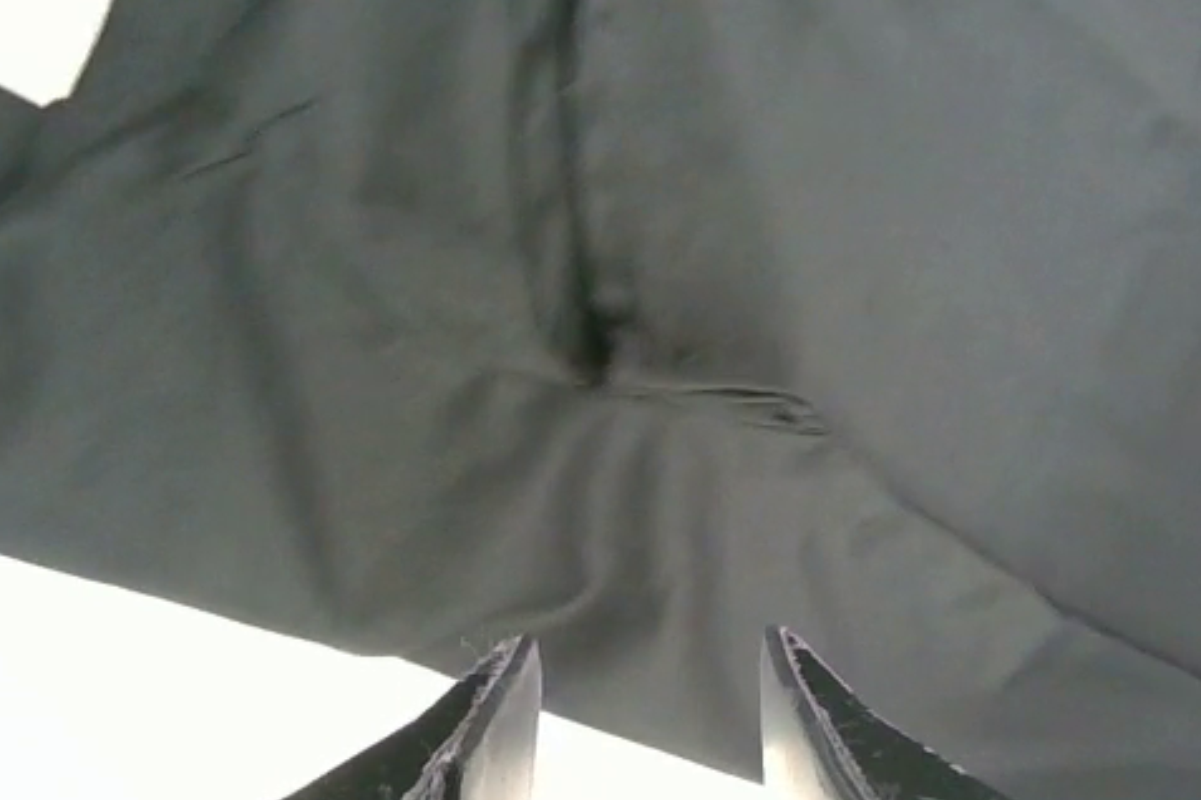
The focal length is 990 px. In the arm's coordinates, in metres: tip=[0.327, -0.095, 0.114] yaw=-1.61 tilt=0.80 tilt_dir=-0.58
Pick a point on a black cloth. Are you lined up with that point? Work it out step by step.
Black cloth: pixel (947, 303)
Where the gripper would land if lowered vertically: (447, 536)
Gap right in the picture ≈ 0.153 m
Gap up in the picture ≈ 0.056 m
Picture right, in the arm's axes = (cos(yaw), sin(yaw)) = (cos(-1.61), sin(-1.61)) = (-0.039, -0.999)
Picture up, in the arm's axes = (-sin(yaw), cos(yaw)) = (0.999, -0.039)
Move = gap right × picture right + gap up × picture up = 0.153 × (-0.039, -0.999) + 0.056 × (0.999, -0.039) = (0.050, -0.155) m
Target = tip + move = (0.327, -0.095) + (0.050, -0.155) = (0.377, -0.250) m
Distance to move = √(0.050² + (-0.155)²) = 0.163 m
Lined up (within 0.02 m)? 0.163 ≥ 0.02, so no
